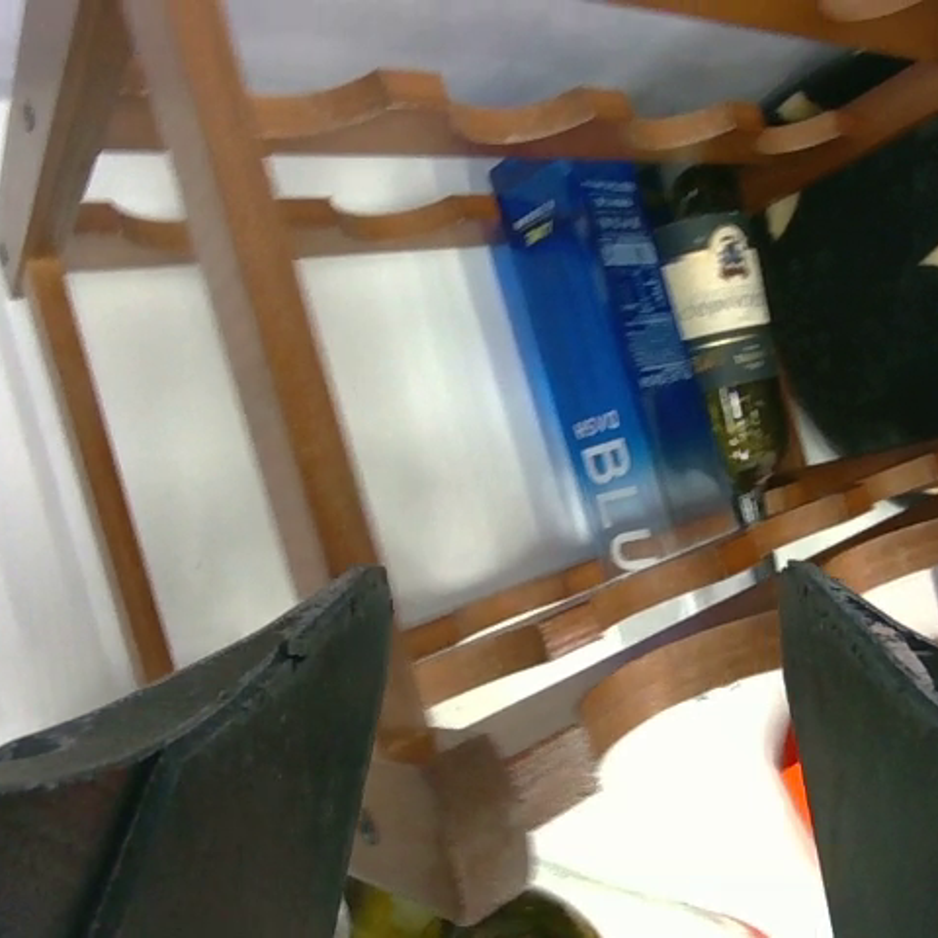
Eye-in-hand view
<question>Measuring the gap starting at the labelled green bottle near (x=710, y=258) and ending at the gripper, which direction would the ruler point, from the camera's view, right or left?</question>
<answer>left</answer>
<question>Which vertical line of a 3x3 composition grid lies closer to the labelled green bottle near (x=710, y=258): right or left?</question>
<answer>right</answer>
